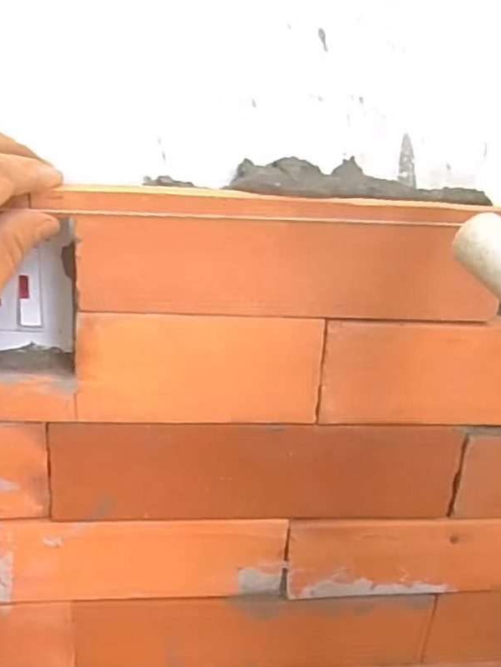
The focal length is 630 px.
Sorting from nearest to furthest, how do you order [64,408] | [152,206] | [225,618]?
[152,206]
[64,408]
[225,618]

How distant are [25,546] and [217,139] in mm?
250

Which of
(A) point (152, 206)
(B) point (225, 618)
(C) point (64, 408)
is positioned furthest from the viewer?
(B) point (225, 618)

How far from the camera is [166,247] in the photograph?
0.304 metres

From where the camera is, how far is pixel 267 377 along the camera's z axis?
0.336 metres

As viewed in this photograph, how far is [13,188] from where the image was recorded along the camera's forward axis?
259 millimetres

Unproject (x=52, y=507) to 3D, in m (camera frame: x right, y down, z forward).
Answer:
(-0.111, 0.098, 0.352)

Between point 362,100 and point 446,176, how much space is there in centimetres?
6.1

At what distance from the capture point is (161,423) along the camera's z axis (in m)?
0.338

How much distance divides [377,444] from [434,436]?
3.3 centimetres

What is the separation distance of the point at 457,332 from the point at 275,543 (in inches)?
6.47

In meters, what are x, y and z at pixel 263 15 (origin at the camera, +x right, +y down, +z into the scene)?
(0.006, -0.150, 0.300)

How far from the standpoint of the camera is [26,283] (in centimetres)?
33.1

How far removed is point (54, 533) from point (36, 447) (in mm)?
57

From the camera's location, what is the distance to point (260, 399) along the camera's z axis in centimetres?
34.0

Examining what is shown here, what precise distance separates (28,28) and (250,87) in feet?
0.349

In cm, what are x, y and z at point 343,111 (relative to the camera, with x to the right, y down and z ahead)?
(4.7, -11.1, 32.0)

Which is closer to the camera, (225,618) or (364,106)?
(364,106)

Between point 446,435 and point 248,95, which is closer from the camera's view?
point 248,95

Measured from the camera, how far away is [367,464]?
1.188ft

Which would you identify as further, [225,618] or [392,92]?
[225,618]

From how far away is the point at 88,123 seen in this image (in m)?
0.315

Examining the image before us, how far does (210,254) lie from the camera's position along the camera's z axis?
30.8 centimetres
